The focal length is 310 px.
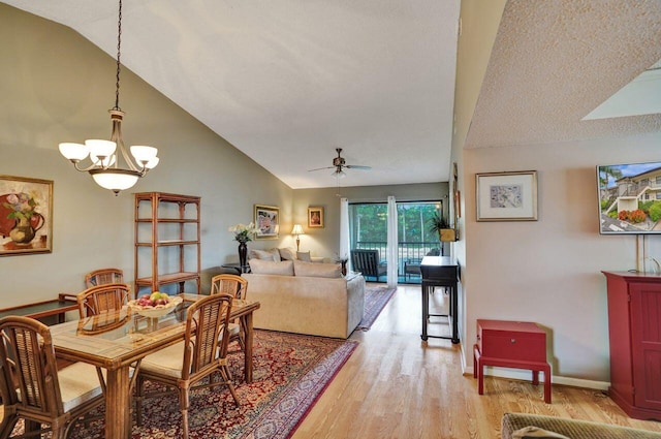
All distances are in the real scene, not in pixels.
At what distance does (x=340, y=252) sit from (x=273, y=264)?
3.79 meters

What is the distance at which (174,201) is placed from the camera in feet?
15.4

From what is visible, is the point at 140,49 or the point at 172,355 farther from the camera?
the point at 140,49

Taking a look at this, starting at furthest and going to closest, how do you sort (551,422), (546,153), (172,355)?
(546,153)
(172,355)
(551,422)

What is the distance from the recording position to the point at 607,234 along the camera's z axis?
2.64 meters

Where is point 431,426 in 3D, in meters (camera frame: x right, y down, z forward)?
(0.70, 1.43, 2.16)

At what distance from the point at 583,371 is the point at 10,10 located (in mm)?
6249

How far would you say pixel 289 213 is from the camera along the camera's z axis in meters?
8.27

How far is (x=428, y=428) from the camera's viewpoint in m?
2.14

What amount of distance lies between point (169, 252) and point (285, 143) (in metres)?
2.69

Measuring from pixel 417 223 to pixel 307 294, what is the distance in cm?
482

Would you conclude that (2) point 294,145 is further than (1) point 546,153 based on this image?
Yes

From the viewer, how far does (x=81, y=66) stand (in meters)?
3.63

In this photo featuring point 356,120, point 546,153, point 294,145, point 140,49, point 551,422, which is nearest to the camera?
point 551,422

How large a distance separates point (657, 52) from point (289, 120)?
4198 mm

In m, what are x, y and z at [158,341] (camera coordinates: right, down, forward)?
(-1.05, 0.75, 1.92)

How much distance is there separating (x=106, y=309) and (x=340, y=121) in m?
3.80

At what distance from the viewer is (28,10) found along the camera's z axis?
3.15 m

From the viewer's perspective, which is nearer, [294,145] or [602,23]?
[602,23]

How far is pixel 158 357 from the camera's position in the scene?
2191mm

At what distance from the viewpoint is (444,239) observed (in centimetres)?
394

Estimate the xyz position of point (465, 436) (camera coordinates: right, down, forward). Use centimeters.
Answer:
(88, 142, 205)

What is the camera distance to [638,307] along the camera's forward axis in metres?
2.28
